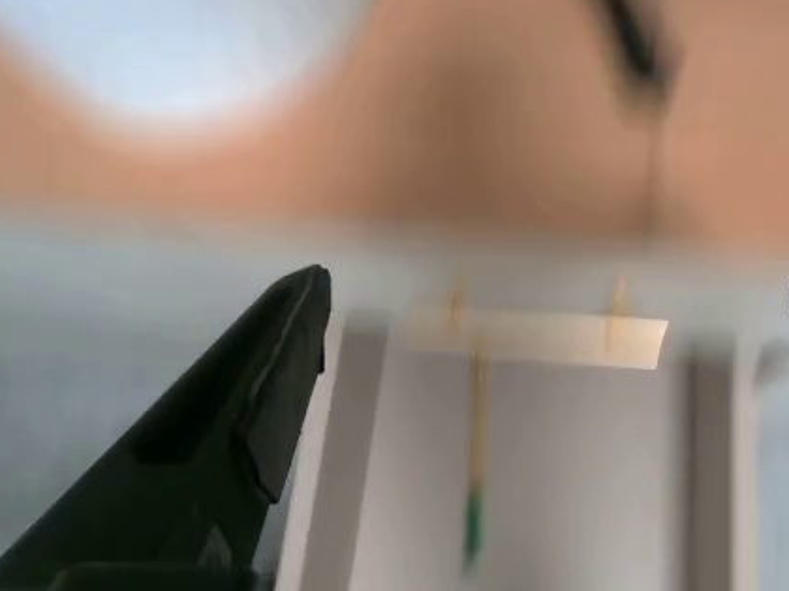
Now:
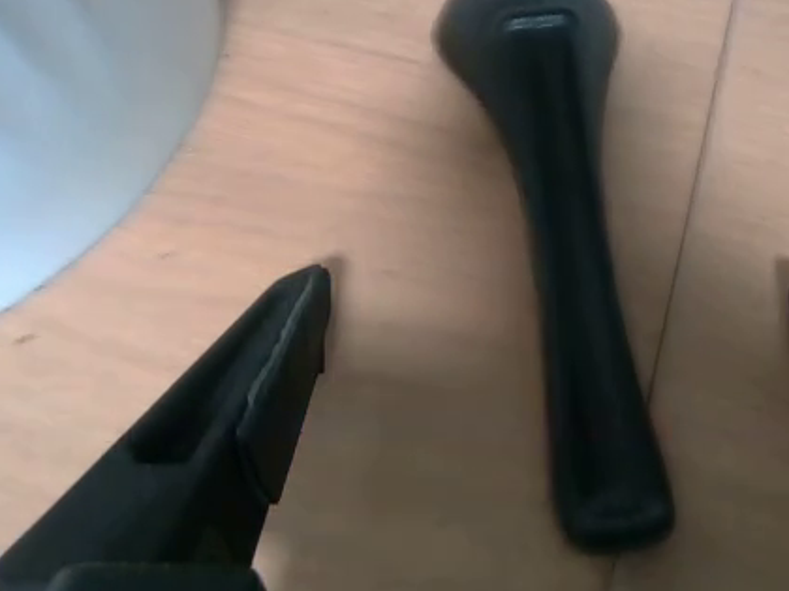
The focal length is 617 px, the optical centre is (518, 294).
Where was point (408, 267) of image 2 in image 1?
[512, 26]
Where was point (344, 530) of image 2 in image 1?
[521, 142]
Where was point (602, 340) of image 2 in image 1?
[623, 29]
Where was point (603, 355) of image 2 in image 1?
[626, 36]
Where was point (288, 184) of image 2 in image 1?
out of view
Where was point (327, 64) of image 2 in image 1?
out of view
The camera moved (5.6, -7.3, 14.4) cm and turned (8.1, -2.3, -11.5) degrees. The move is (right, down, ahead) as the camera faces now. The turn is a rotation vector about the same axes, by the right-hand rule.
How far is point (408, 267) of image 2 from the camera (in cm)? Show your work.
In image 1: (512, 26)
Lens distortion: small
Without the rotation = (512, 26) rotated by (-8.1, 2.3, 11.5) degrees = (579, 130)
Shift in x = 579 − 408 = 171 px
Pixels from centre = 579 − 518 = 61 px
Depth = (focal length × move right − pixels from centre × move ahead) ÷ shift = (617 × 5.6 − 61 × 14.4) ÷ 171 = (3455.2 − 878.4) ÷ 171 = 2576.8 ÷ 171 = 15.1 cm
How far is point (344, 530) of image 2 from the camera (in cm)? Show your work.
In image 1: (521, 142)
Lens distortion: small
Without the rotation = (521, 142) rotated by (-8.1, 2.3, 11.5) degrees = (566, 237)
Shift in y = 237 − 530 = -293 px
Pixels from centre = 237 − 294 = -57 px
Depth = (focal length × move down − pixels from centre × move ahead) ÷ shift = (617 × (-7.3) − (-57) × 14.4) ÷ (-293) = (-4504.1 − (-820.8)) ÷ (-293) = -3683.3 ÷ (-293) = 12.6 cm
